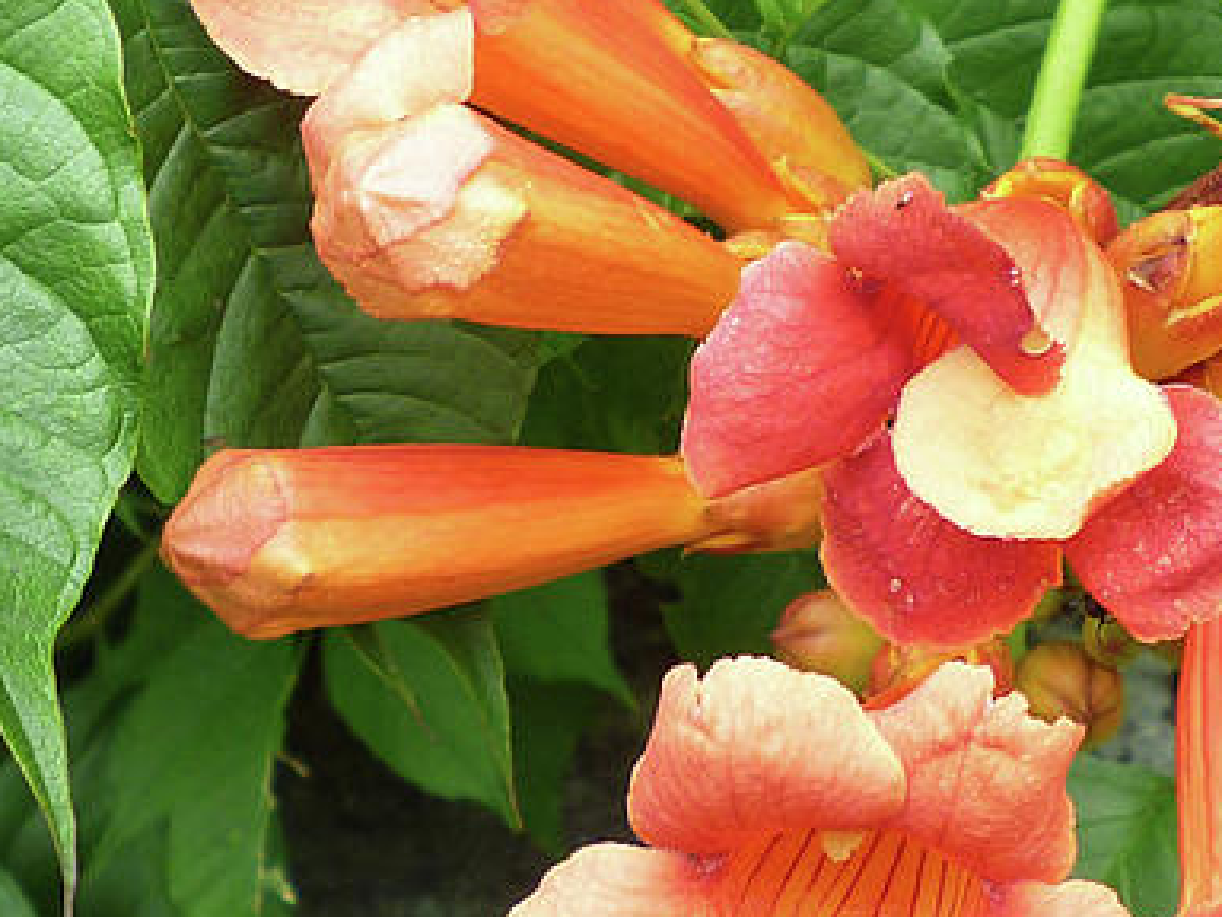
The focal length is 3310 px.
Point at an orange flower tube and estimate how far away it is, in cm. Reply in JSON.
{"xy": [437, 523], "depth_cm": 27.7}
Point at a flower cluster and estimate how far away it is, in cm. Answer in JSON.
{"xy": [908, 485], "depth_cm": 25.3}
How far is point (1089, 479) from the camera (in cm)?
24.5
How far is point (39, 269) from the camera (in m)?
0.253
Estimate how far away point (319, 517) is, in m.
0.272
